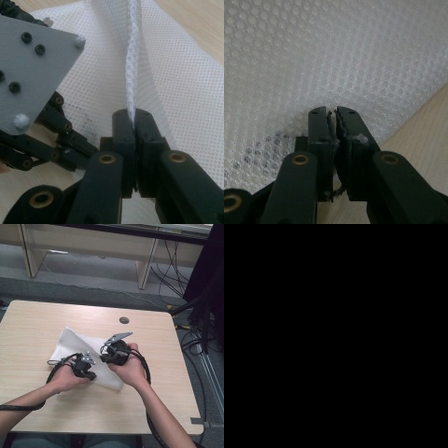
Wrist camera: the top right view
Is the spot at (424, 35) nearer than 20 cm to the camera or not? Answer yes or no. Yes
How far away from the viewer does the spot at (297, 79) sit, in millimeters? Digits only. 100
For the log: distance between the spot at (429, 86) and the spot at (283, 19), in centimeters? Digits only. 8.3
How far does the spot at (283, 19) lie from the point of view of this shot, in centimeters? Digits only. 9.3
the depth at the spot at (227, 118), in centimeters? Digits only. 9.0
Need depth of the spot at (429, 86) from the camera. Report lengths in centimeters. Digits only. 12.2
